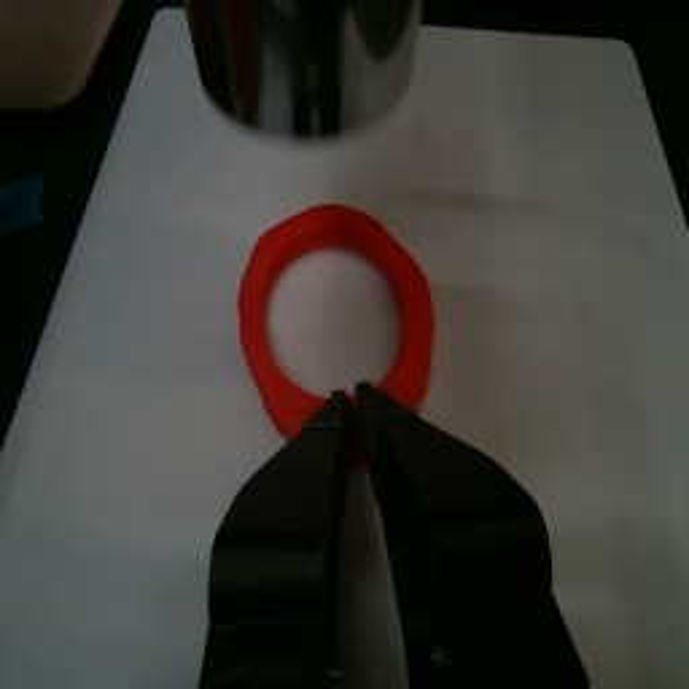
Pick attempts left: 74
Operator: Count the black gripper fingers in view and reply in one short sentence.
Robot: There are two black gripper fingers.
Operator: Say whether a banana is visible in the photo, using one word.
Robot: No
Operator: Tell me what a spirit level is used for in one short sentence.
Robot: A spirit level is used to check whether a surface is horizontal or vertical.
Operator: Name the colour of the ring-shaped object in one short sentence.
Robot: The ring-shaped object is red.
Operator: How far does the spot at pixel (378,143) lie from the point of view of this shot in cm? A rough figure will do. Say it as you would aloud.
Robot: Nineteen centimetres
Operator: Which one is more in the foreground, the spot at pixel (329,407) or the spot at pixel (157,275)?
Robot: The spot at pixel (329,407)
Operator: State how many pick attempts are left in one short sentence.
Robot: There are 74 pick attempts left.
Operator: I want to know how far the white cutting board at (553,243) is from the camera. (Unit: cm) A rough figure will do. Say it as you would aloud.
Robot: Eighteen centimetres
